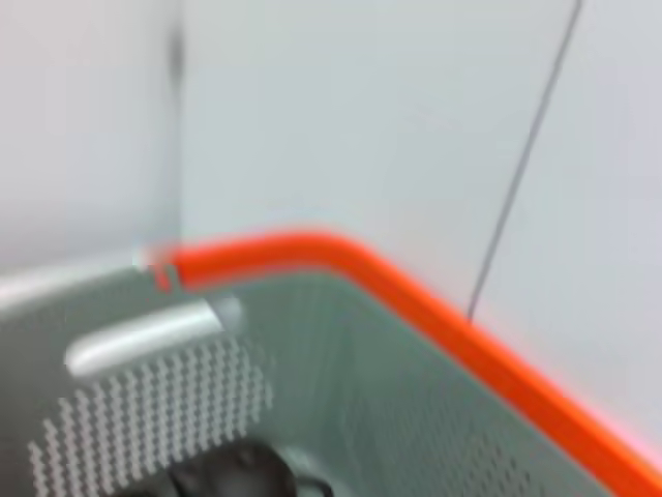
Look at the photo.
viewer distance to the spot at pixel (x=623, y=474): 30.1 cm
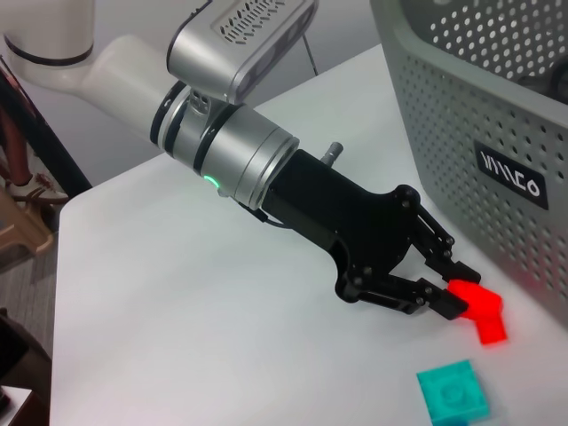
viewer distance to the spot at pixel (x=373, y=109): 59.0 cm
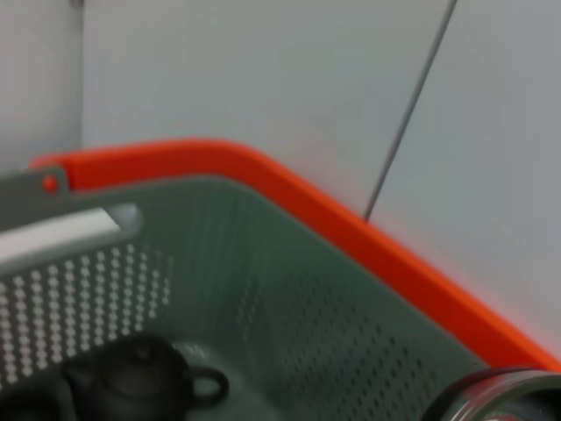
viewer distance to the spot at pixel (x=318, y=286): 35.4 cm
